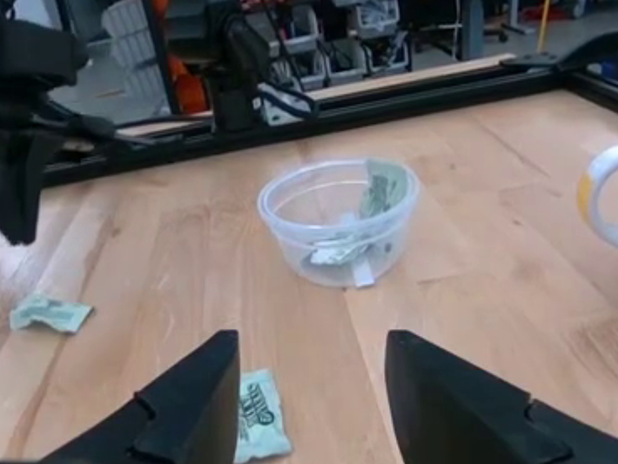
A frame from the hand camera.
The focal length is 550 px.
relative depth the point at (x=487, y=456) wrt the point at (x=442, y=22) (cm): -281.4
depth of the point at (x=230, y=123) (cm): 61.9
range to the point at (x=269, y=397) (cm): 28.1
